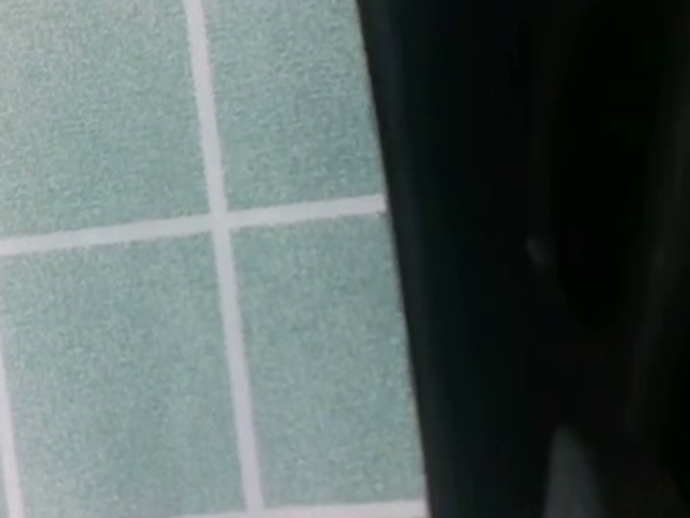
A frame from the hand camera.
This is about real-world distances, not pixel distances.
The direct distance between pixel (121, 498) and pixel (211, 429) works out to 0.8 inches.
As far as I can tell, pixel (190, 225) is 8.1 inches from the camera.
As far as I can tell, pixel (80, 182) is 8.2 inches from the camera.
Measured in 3D, the distance from pixel (80, 182) to pixel (301, 388) is 2.0 inches.
Taking depth into account, pixel (148, 392) and pixel (78, 198) are 1.4 inches apart.
As far as I can tell, pixel (121, 498) is 8.2 inches from the camera.
